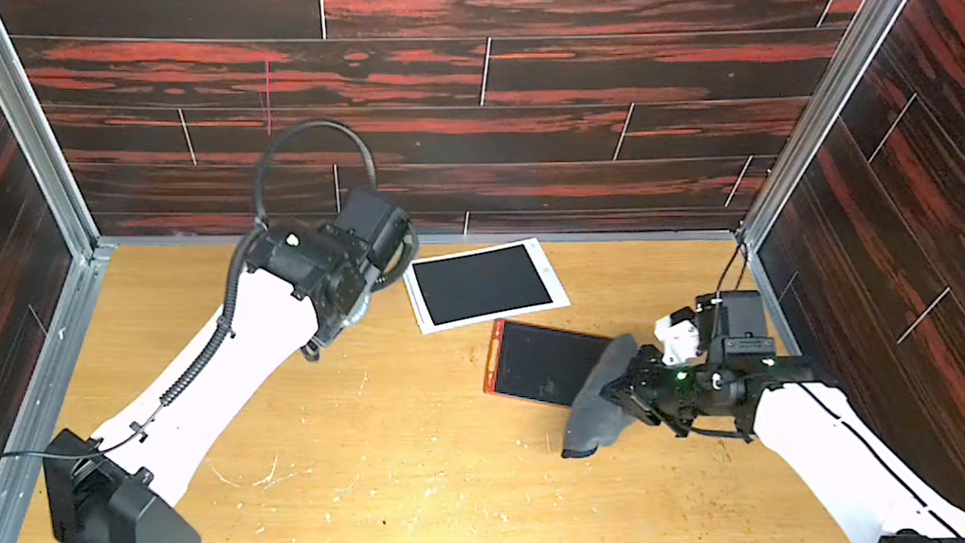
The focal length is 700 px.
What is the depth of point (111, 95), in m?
1.02
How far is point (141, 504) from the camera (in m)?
0.44
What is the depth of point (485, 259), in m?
1.18
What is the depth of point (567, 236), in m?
1.22
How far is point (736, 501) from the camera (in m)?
0.92
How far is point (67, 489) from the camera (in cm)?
46.7
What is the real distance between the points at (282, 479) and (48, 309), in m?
0.53
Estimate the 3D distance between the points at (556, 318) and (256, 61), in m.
0.60
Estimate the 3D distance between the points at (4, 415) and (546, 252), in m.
0.89
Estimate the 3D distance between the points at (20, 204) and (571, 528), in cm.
93.8
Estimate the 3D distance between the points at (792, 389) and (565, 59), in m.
0.57
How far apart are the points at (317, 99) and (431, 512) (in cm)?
60.6
